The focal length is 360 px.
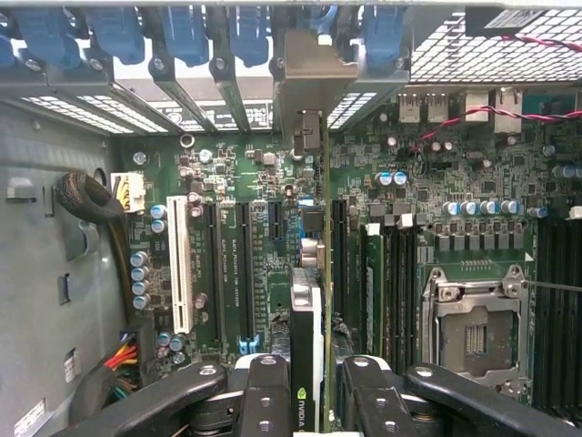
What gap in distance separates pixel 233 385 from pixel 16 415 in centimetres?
10.4

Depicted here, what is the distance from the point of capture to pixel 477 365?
247 millimetres

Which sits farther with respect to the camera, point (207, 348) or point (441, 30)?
point (207, 348)

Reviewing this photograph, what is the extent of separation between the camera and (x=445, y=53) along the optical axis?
15.3 cm

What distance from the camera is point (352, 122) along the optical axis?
20.1 cm

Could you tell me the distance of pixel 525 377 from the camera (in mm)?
250

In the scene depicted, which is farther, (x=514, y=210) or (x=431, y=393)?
(x=514, y=210)

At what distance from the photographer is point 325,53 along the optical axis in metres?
0.12

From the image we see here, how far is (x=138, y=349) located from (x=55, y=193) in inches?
4.05

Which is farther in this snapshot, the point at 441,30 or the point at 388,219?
the point at 388,219

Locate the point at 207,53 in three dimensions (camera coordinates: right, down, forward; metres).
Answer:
(-0.027, -0.055, 0.115)

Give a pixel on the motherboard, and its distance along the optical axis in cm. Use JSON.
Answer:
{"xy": [455, 174], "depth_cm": 23.8}

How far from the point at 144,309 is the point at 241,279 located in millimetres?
66

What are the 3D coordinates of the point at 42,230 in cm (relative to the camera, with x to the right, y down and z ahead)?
(-11.1, 0.4, 15.8)

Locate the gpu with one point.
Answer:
(306, 319)

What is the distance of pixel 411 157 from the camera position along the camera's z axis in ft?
0.77

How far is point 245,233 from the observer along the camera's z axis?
0.758ft

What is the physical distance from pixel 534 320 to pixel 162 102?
0.27 m

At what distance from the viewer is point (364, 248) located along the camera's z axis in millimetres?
232
